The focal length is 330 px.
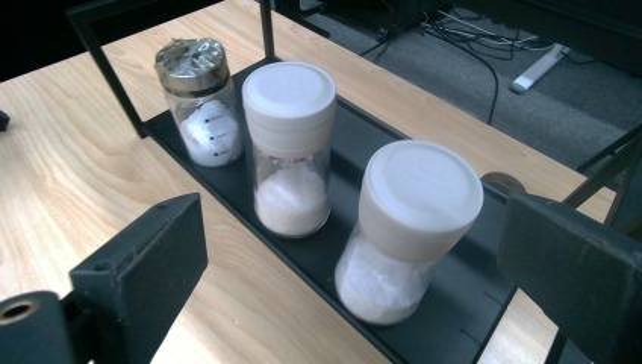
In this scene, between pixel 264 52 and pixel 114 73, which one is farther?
pixel 264 52

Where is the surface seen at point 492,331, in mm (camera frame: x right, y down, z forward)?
(132, 115, 251)

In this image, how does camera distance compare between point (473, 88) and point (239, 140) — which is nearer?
point (239, 140)

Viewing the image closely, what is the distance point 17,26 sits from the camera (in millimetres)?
609

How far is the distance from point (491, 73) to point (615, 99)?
0.601 metres

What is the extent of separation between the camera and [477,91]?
1617 millimetres

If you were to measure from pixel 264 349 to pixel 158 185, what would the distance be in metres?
0.196

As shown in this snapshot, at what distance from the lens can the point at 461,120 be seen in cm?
42.5

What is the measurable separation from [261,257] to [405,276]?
14.5 centimetres

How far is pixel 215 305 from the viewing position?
0.266 meters

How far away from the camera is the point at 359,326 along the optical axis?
0.251 m

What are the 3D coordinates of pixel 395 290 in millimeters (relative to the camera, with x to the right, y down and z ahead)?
(48, 69, 208)

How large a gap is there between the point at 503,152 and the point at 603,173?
5.53 inches

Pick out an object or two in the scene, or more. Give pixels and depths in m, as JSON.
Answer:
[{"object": "metal-lidded jar", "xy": [200, 97], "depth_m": 0.273}, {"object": "white-capped shaker", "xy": [406, 228], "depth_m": 0.151}]

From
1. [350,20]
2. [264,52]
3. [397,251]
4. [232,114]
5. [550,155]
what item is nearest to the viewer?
[397,251]

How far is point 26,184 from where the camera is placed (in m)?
0.331

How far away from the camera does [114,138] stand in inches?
14.74

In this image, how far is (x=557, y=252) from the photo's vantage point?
73 mm
